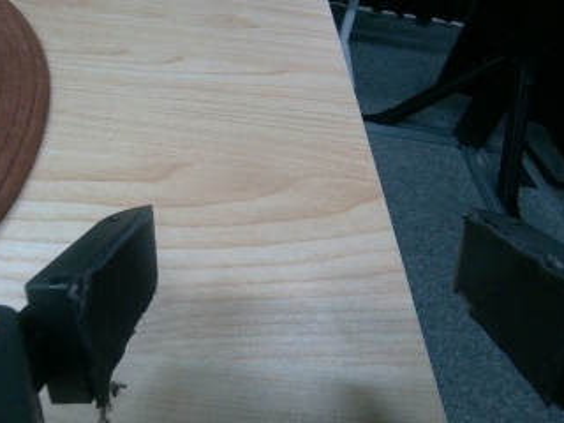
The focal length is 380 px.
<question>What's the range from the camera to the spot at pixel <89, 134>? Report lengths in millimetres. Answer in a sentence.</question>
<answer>Looking through the camera, the spot at pixel <89, 134> is about 175 millimetres away.</answer>
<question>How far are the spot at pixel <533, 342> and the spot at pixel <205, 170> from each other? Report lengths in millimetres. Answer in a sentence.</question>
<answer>Measured in 3D, the distance from the spot at pixel <533, 342> to the spot at pixel <205, 170> is 135 millimetres.</answer>
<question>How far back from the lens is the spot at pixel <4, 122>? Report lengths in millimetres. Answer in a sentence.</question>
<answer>The estimated depth of the spot at pixel <4, 122> from the camera is 161 millimetres.</answer>
